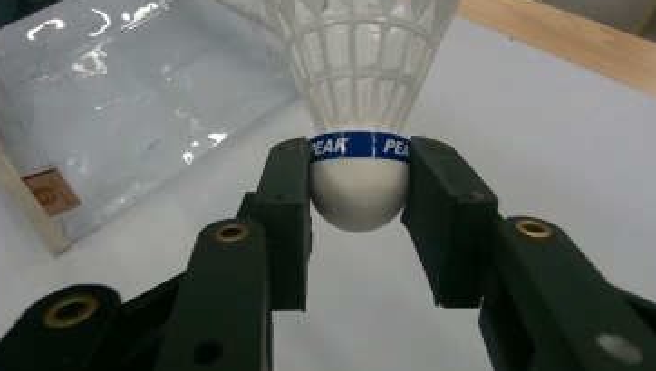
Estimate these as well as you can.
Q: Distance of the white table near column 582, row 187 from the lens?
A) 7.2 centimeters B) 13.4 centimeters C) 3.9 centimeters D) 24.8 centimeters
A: D) 24.8 centimeters
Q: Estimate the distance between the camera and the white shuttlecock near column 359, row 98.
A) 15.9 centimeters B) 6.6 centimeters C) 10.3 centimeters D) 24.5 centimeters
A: C) 10.3 centimeters
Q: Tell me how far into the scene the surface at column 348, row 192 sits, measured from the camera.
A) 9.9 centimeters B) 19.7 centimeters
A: A) 9.9 centimeters
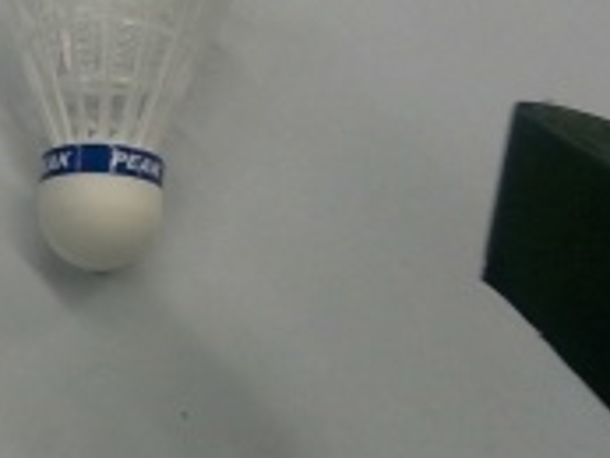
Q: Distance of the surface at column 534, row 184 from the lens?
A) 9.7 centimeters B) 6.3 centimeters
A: A) 9.7 centimeters
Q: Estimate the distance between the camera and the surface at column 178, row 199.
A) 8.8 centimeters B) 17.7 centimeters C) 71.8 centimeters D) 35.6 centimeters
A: B) 17.7 centimeters
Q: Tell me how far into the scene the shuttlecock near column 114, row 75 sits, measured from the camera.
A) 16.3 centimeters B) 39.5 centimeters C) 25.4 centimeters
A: A) 16.3 centimeters
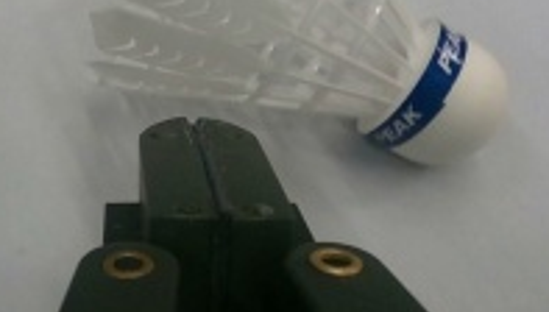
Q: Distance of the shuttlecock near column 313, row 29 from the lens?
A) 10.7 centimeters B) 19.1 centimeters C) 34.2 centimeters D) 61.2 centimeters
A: A) 10.7 centimeters
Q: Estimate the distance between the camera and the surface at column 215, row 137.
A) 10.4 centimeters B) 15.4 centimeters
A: A) 10.4 centimeters
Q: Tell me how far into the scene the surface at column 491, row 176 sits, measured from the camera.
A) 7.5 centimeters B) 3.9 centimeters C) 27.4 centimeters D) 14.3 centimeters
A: D) 14.3 centimeters
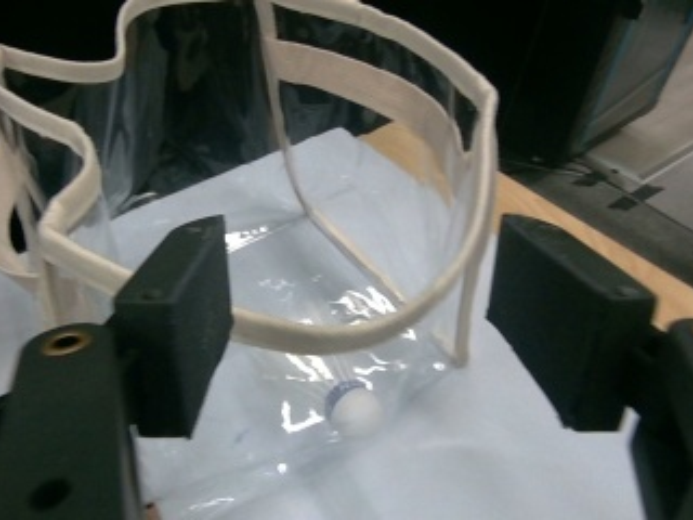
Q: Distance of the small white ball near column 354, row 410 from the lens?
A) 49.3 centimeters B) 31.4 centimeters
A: B) 31.4 centimeters
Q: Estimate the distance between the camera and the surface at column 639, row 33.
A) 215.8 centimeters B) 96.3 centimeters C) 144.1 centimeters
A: C) 144.1 centimeters
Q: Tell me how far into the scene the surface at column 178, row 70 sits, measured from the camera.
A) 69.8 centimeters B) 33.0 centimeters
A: B) 33.0 centimeters
